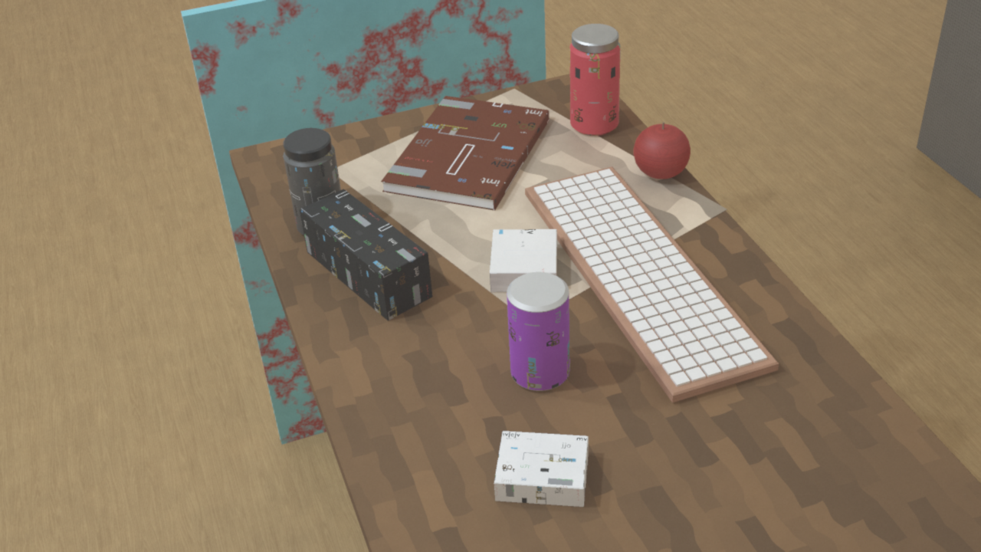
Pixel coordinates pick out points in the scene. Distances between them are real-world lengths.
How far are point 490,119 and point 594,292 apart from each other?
40.8cm

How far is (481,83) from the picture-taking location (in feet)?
6.784

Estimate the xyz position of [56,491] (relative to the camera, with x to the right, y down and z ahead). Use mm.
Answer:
(-874, 434, 2335)

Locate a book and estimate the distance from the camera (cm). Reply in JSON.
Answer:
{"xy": [467, 152], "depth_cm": 163.8}

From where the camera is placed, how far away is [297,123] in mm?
1986

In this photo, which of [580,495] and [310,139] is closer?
[580,495]

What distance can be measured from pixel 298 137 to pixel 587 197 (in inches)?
15.18

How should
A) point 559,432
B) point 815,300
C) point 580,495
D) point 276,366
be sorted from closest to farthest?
point 580,495 < point 559,432 < point 276,366 < point 815,300

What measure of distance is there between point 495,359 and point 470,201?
1.012 feet

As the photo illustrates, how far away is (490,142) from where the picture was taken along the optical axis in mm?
1657

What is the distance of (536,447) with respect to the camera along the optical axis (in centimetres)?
117.8

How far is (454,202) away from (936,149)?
6.423 ft

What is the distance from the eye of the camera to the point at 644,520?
1.133 metres

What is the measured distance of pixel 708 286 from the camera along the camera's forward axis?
138.6cm

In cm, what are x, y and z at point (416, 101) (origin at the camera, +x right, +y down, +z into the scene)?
(-13.0, -30.7, 204.3)

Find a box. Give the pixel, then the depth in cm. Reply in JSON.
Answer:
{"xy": [521, 255], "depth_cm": 142.4}

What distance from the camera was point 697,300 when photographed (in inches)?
53.64

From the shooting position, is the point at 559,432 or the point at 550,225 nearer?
the point at 559,432

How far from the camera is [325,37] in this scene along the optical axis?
191.3cm
